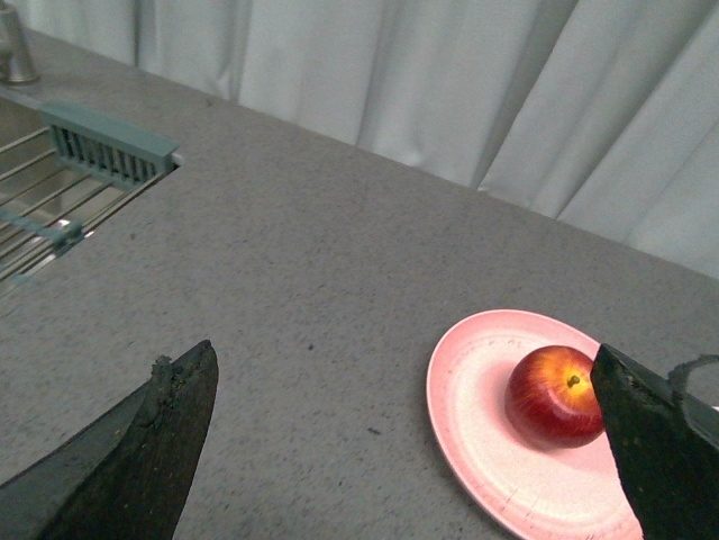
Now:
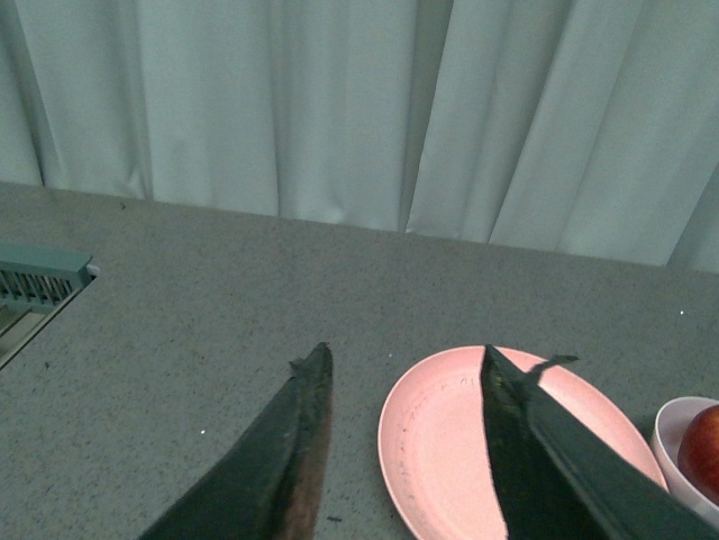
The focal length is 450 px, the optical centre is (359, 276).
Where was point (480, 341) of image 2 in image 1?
[532, 309]
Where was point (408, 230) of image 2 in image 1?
[480, 188]
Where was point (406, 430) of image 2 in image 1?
[450, 372]
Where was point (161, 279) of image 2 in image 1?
[239, 182]
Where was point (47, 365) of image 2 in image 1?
[133, 236]
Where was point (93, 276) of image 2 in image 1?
[177, 165]
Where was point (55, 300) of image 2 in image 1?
[136, 180]
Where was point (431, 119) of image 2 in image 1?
[539, 80]
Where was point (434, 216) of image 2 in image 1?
[510, 180]
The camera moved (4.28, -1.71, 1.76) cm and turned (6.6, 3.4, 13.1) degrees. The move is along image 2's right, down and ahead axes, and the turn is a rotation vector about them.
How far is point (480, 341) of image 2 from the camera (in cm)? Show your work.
Same point in image 1: (532, 309)
Lens distortion: small
Corrected for the turn = (532, 309) rotated by (-6.6, -3.4, -13.1) degrees = (513, 323)
Parallax in x = 513 − 480 = 33 px
Pixels from centre = 513 − 359 = 154 px
Depth = (focal length × move right − pixels from centre × move ahead) / parallax = (450 × 4.28 − 154 × 1.76) / 33 = (1926 − 271.04) / 33 = 1654.96 / 33 = 50.2 cm
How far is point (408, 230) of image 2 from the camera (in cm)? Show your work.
Same point in image 1: (480, 188)
Lens distortion: small
Corrected for the turn = (480, 188) rotated by (-6.6, -3.4, -13.1) degrees = (434, 220)
Parallax in x = 434 − 408 = 26 px
Pixels from centre = 434 − 359 = 75 px
Depth = (focal length × move right − pixels from centre × move ahead) / parallax = (450 × 4.28 − 75 × 1.76) / 26 = (1926 − 132) / 26 = 1794 / 26 = 69.0 cm
